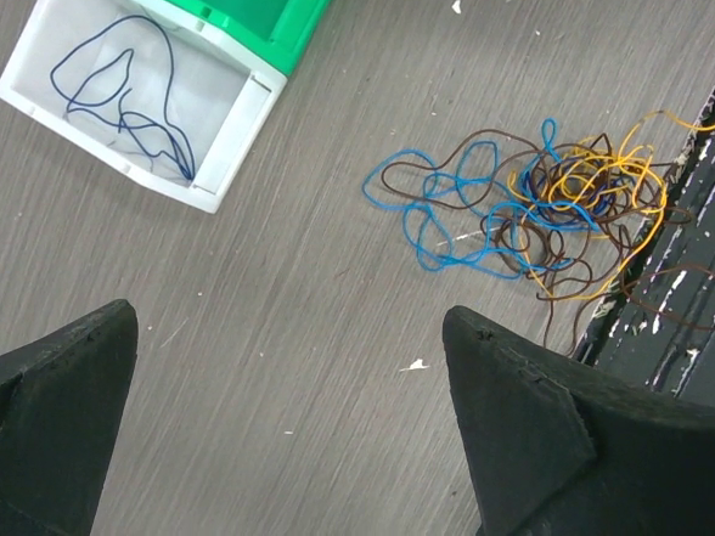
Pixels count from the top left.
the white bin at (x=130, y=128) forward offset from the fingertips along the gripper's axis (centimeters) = 28.4
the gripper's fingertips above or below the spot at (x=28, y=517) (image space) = above
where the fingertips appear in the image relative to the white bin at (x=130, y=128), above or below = below
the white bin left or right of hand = left
